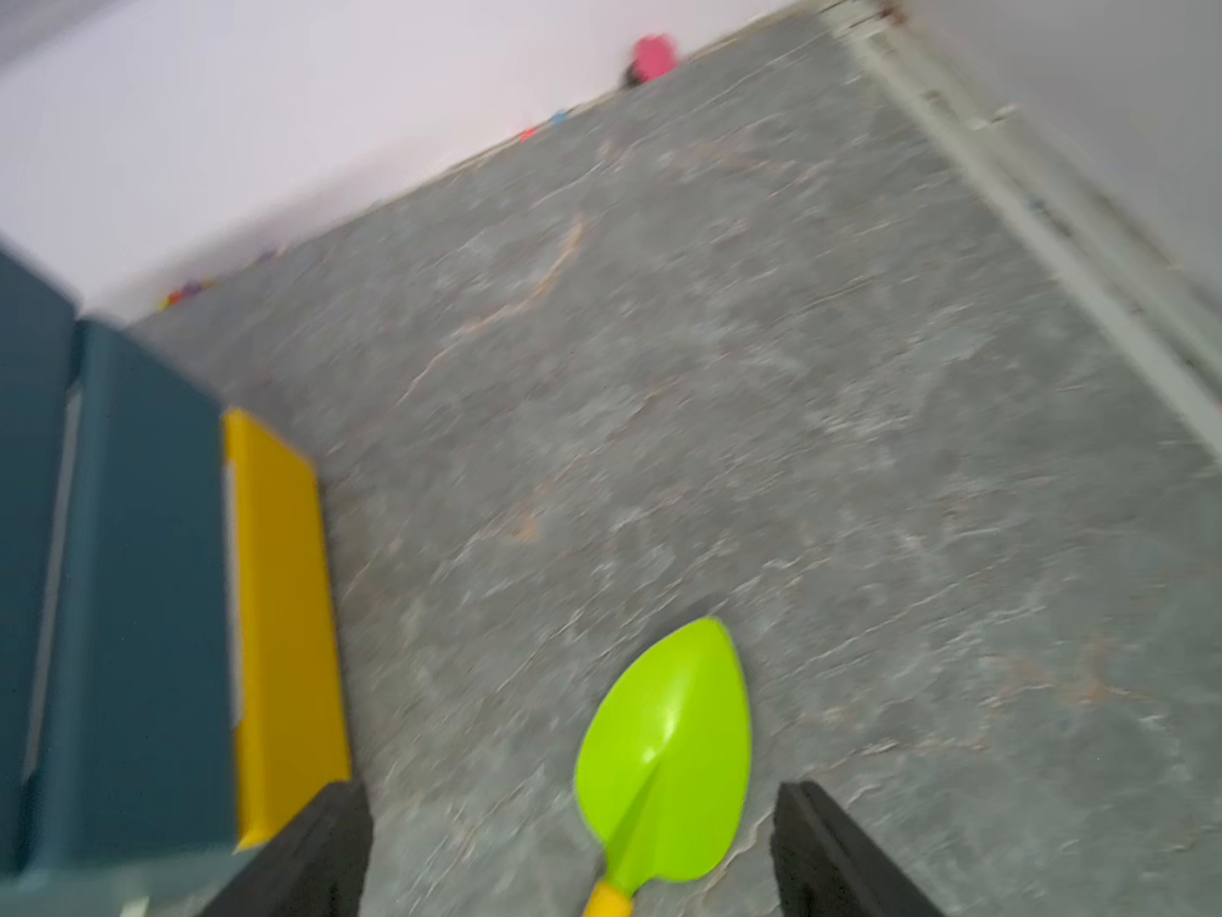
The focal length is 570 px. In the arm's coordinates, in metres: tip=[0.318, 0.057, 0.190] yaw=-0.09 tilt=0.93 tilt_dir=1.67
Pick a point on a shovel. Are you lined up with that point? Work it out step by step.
Shovel: at (665, 751)
Where the gripper would land if it went straight down: (666, 802)
Offset right in the image ≈ 0.001 m
Offset up in the image ≈ 0.019 m
Image right, in the arm's axes = (cos(yaw), sin(yaw)) = (cos(-0.09), sin(-0.09)) = (0.996, -0.090)
Image up, in the arm's axes = (-sin(yaw), cos(yaw)) = (0.090, 0.996)
Move = offset right · image right + offset up · image up = 0.001 · (0.996, -0.090) + 0.019 · (0.090, 0.996) = (0.003, 0.019) m
New position = tip + move = (0.318, 0.057) + (0.003, 0.019) = (0.321, 0.076) m
Distance to move = √(0.003² + 0.019²) = 0.019 m
Lined up (within 0.02 m)? 0.019 < 0.02, so yes
